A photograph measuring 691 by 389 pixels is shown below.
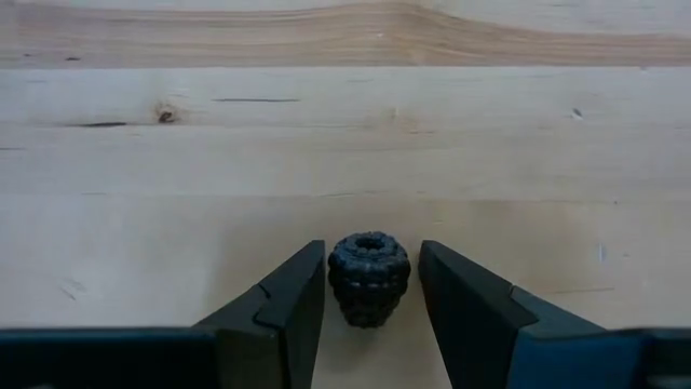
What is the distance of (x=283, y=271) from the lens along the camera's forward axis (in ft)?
0.27

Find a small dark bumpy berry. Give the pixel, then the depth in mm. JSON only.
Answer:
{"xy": [368, 278], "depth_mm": 92}

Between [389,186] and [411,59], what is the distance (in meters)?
0.04

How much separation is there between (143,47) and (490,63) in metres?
0.12

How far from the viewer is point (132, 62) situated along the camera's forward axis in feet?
0.40

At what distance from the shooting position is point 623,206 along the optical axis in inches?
4.47

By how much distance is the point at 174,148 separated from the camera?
11.8cm

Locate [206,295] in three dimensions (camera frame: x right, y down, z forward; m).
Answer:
(-0.046, 0.032, 0.113)

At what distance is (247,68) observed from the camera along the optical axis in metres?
0.12

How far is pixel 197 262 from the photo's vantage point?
0.11 meters

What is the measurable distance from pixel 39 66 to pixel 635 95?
0.676 feet

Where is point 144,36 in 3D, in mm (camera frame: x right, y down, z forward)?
(-72, -57, 121)

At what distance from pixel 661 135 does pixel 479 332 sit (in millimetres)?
103

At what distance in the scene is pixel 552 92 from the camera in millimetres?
117

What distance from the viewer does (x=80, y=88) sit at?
12.0 centimetres
